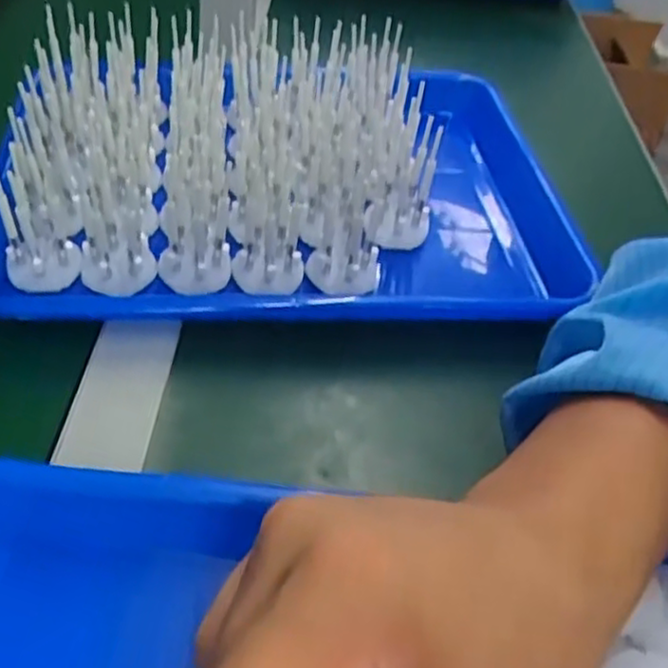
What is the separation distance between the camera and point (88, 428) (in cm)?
32.9

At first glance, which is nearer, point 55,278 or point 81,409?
point 81,409

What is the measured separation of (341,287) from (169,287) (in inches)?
3.59

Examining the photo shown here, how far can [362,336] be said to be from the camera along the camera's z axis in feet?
1.27

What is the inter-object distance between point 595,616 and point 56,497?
0.613 feet

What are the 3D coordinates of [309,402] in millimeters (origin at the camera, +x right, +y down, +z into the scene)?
(-12, 33, 356)

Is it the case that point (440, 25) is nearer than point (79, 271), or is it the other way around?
point (79, 271)

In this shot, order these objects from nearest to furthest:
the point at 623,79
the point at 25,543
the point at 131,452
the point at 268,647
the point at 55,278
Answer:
1. the point at 268,647
2. the point at 25,543
3. the point at 131,452
4. the point at 55,278
5. the point at 623,79

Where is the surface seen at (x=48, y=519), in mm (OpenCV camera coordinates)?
(-107, 70, 273)

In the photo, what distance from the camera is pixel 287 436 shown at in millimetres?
343

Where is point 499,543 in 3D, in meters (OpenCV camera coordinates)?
(0.044, 0.056, 0.206)

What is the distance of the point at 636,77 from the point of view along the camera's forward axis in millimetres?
1198

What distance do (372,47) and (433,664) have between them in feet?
1.27

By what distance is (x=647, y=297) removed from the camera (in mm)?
307

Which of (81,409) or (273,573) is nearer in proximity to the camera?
(273,573)

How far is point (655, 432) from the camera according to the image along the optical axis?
0.838ft

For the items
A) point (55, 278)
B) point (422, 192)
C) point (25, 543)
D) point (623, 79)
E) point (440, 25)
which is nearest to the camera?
point (25, 543)

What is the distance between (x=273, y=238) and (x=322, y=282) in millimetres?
35

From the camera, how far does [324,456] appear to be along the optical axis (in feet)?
1.09

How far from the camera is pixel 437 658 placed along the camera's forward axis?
17.7 centimetres

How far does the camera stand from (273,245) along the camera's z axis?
39.4cm

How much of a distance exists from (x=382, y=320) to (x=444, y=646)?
0.22 m

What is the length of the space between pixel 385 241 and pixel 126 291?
0.497 feet
